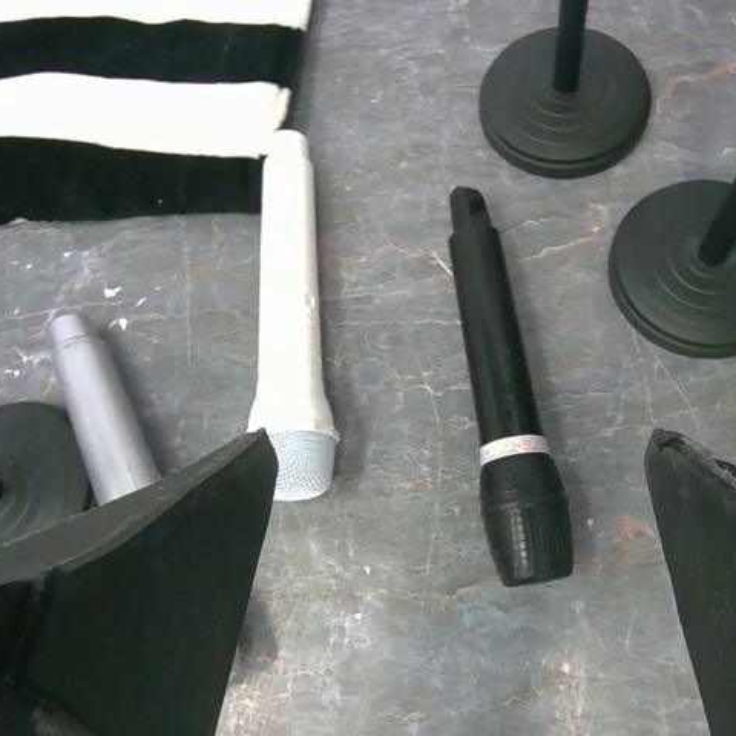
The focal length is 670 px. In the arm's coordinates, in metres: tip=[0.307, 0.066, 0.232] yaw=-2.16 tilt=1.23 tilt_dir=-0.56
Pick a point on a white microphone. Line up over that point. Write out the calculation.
White microphone: pixel (290, 413)
Going straight down, the gripper lands at: (492, 532)
Gap right in the picture ≈ -0.104 m
Gap up in the picture ≈ 0.060 m
Picture right, in the arm's axes = (cos(yaw), sin(yaw)) = (cos(-2.16), sin(-2.16)) = (-0.556, -0.831)
Picture up, in the arm's axes = (-sin(yaw), cos(yaw)) = (0.831, -0.556)
Move = gap right * picture right + gap up * picture up = -0.104 * (-0.556, -0.831) + 0.060 * (0.831, -0.556) = (0.108, 0.053) m
Goal = tip + move = (0.307, 0.066) + (0.108, 0.053) = (0.415, 0.119) m
Distance to move = sqrt(0.108^2 + 0.053^2) = 0.120 m
Lined up before the move (within 0.02 m)? 0.120 >= 0.02, so no
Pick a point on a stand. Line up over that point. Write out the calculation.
Stand: pixel (566, 83)
Going straight down, the gripper lands at: (492, 532)
Gap right in the picture ≈ 0.049 m
Gap up in the picture ≈ 0.274 m
Picture right, in the arm's axes = (cos(yaw), sin(yaw)) = (cos(-2.16), sin(-2.16)) = (-0.556, -0.831)
Picture up, in the arm's axes = (-sin(yaw), cos(yaw)) = (0.831, -0.556)
Move = gap right * picture right + gap up * picture up = 0.049 * (-0.556, -0.831) + 0.274 * (0.831, -0.556) = (0.200, -0.193) m
Goal = tip + move = (0.307, 0.066) + (0.200, -0.193) = (0.507, -0.127) m
Distance to move = sqrt(0.200^2 + (-0.193)^2) = 0.278 m
Lined up before the move (within 0.02 m)? 0.278 >= 0.02, so no
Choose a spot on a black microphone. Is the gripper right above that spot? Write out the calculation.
Black microphone: pixel (520, 486)
Going straight down, the gripper lands at: (492, 532)
Gap right in the picture ≈ 0.014 m
Gap up in the picture ≈ 0.022 m
Picture right, in the arm's axes = (cos(yaw), sin(yaw)) = (cos(-2.16), sin(-2.16)) = (-0.556, -0.831)
Picture up, in the arm's axes = (-sin(yaw), cos(yaw)) = (0.831, -0.556)
Move = gap right * picture right + gap up * picture up = 0.014 * (-0.556, -0.831) + 0.022 * (0.831, -0.556) = (0.010, -0.024) m
Goal = tip + move = (0.307, 0.066) + (0.010, -0.024) = (0.317, 0.042) m
Distance to move = sqrt(0.010^2 + (-0.024)^2) = 0.026 m
Lined up (within 0.02 m)? 0.026 >= 0.02, so no
